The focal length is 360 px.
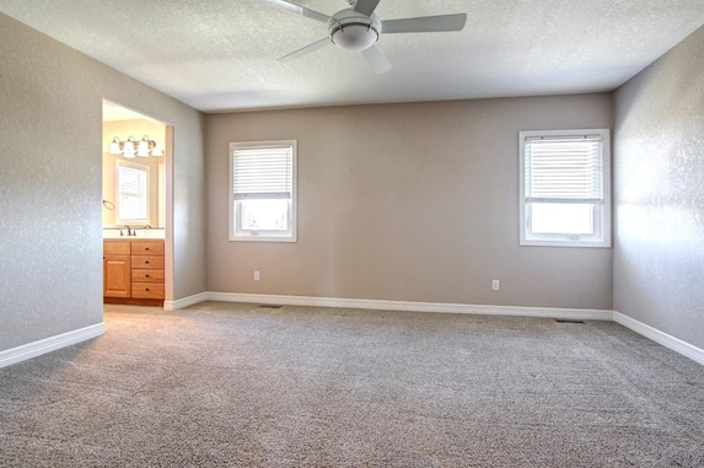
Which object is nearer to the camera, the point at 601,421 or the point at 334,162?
the point at 601,421

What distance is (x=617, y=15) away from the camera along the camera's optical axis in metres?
2.54

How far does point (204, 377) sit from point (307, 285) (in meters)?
2.36

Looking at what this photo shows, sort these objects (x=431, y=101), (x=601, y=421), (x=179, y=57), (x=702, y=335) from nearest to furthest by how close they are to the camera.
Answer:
(x=601, y=421) → (x=702, y=335) → (x=179, y=57) → (x=431, y=101)

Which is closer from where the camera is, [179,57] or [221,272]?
[179,57]

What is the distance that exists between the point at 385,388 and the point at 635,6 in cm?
316

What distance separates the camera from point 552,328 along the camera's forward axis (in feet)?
12.3

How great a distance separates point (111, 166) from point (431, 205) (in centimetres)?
471

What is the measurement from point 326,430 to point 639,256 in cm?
356

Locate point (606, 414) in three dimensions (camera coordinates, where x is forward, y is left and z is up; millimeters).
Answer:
(2057, -1456, -1030)

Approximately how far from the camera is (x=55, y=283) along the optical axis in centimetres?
313

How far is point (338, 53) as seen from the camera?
10.5ft

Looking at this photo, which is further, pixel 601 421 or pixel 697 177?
pixel 697 177

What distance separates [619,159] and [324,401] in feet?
13.2

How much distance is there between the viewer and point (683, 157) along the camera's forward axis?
296cm

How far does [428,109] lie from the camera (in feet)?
14.7

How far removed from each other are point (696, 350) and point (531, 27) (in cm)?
286

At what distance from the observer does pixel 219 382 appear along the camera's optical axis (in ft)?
8.15

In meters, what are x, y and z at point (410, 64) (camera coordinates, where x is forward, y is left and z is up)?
(3.42, -0.57, 1.64)

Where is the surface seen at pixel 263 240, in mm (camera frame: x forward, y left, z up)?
(4983, 1216, -78)

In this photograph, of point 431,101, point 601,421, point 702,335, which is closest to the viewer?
point 601,421

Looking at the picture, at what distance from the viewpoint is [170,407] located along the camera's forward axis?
2154 millimetres

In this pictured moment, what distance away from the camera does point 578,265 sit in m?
4.16
